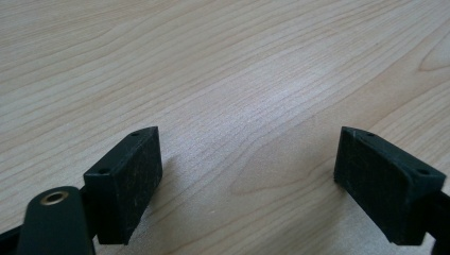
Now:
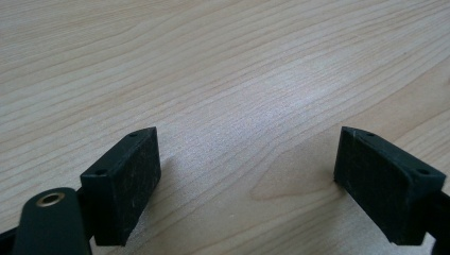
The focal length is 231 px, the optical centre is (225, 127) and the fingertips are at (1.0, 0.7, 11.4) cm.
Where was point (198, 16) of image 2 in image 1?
[175, 17]
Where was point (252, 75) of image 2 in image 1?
[229, 73]
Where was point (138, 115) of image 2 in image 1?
[116, 118]
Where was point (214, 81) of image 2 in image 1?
[192, 80]
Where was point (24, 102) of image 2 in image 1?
out of view
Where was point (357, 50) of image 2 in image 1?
[331, 43]
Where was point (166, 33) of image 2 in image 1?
[142, 35]
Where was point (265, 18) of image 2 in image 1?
[241, 16]
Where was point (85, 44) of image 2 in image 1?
[60, 49]
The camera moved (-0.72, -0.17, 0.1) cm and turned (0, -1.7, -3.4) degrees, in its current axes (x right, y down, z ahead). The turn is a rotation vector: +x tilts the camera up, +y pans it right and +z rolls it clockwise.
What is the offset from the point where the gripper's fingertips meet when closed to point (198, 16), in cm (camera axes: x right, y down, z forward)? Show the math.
In image 1: (175, 17)
Lens distortion: small
Corrected for the turn = (175, 17) rotated by (0, 1.7, 3.4) degrees = (189, 15)
Shift in x = 189 - 198 = -9 px, too small to triangulate
Estimated depth ≈ 15.5 cm
Right of the camera = (x - centre x) · depth / focal length = (198 - 225) · 15.5 / 231 = -1.8 cm
Down from the camera = (y - centre y) · depth / focal length = (16 - 127) · 15.5 / 231 = -7.4 cm
Offset = (right, down, depth) - fingertips = (-1.8, -7.4, 15.5) - (1.0, 0.7, 11.4) = (-2.8, -8.1, 4.1) cm
Between the fingers? no
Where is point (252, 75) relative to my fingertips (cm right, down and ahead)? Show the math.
In image 1: (229, 73)
Lens distortion: small
Corrected for the turn = (229, 73) rotated by (0, 1.7, 3.4) degrees = (239, 73)
Shift in x = 239 - 252 = -13 px
Pixels from centre = 239 - 225 = 14 px
Depth = (focal length · move right - pixels from centre · move ahead) / shift = (231 · (-0.72) - 14 · 0.1) / (-13) = (-166.32 - 1.4) / (-13) = -167.72 / (-13) = 12.9 cm
Right of the camera = (x - centre x) · depth / focal length = (252 - 225) · 12.9 / 231 = 1.5 cm
Down from the camera = (y - centre y) · depth / focal length = (75 - 127) · 12.9 / 231 = -2.9 cm
Offset = (right, down, depth) - fingertips = (1.5, -2.9, 12.9) - (1.0, 0.7, 11.4) = (0.5, -3.6, 1.5) cm
Between the fingers? no
